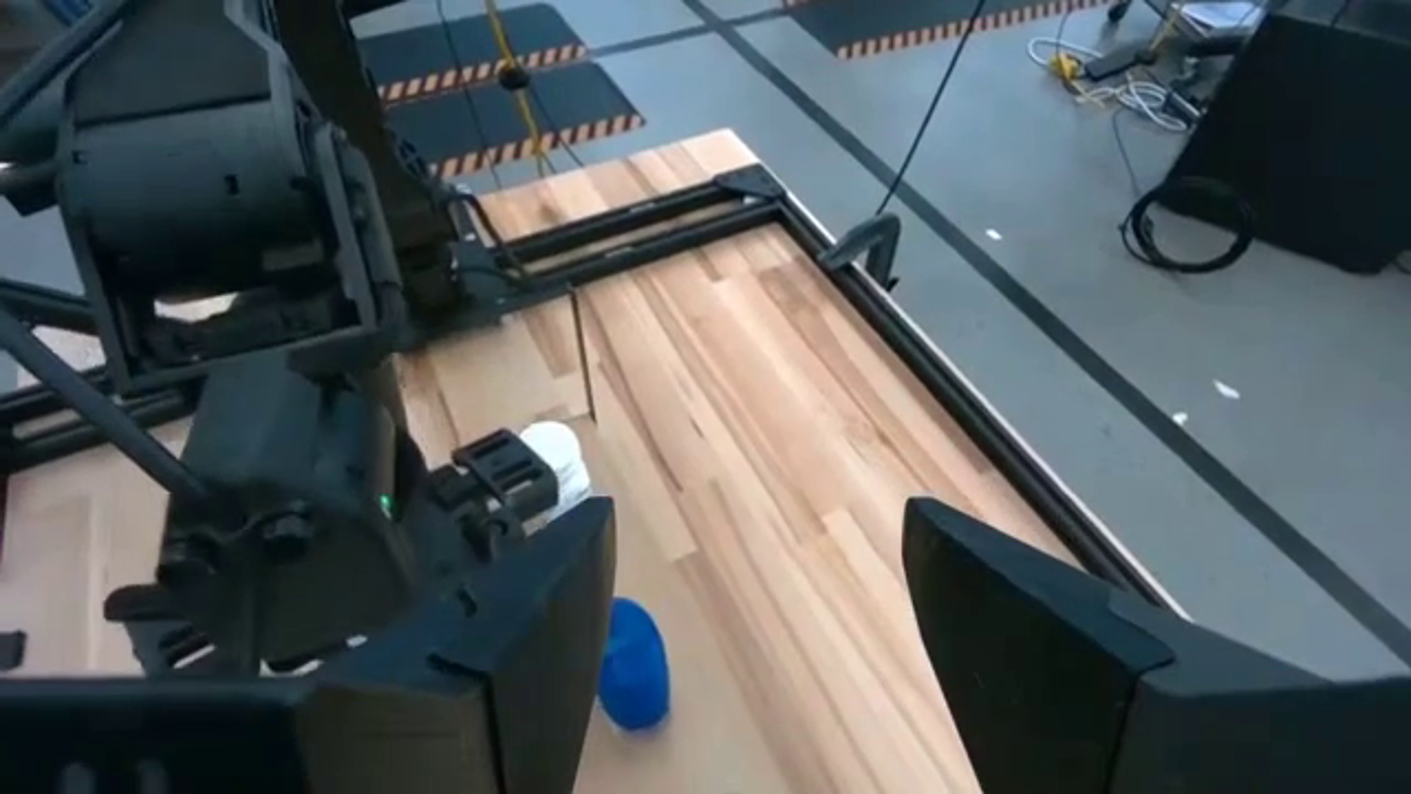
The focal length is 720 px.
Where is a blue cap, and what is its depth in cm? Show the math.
Position in the image: (633, 676)
Opposite edges: (633, 603), (633, 728)
Span in the image = 728 − 603 = 125 px
Physical span ≈ 6.1 cm
Depth = focal length × physical span ÷ span in the image = 720 × 6.1 ÷ 125 = 35.1 cm
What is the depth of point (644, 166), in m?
0.840
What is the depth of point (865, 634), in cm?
50.2
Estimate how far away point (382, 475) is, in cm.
22.0
